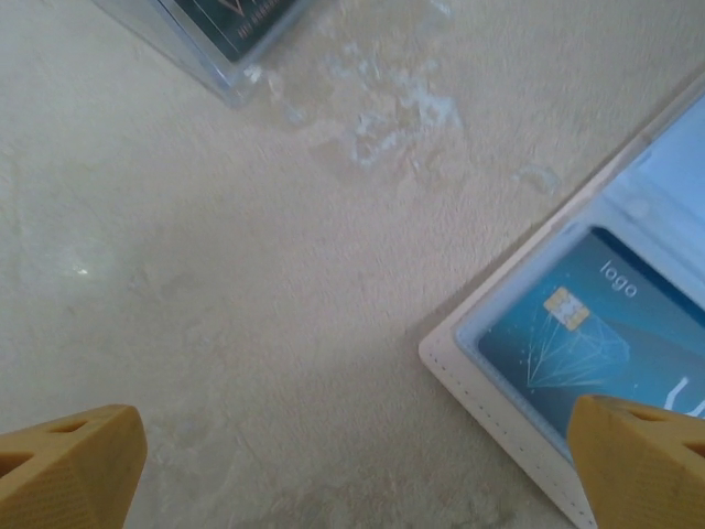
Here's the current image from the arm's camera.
the 3d offset from hand to the teal card seen at (584,320) in hand frame
Give it in cm. Count right and up and forward as positive.
(+6.8, +0.2, +3.6)
How should I move, left or right, to get my gripper in line with the card holder seen at (474,369)?
right
How far would the fingers have to move in a straight line to touch the dark card seen at (237,22)? Give it in cm.
13.9
